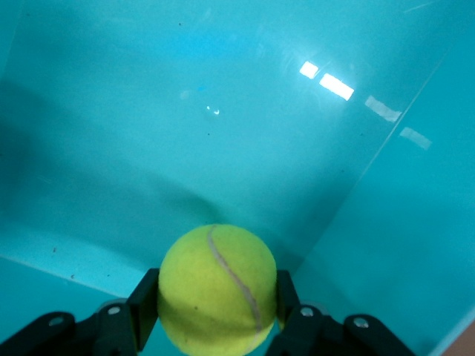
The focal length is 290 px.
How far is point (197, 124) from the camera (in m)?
0.17
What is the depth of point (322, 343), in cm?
10.2
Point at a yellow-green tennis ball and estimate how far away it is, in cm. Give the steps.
Location: (217, 305)
Edge pixels: (158, 290), (275, 290)
Span in the image = 275 - 158 = 117 px
True span ≈ 5.6 cm
Distance = focal length * true span / span in the image = 290 * 5.6 / 117 = 13.9 cm
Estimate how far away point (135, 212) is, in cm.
18.5
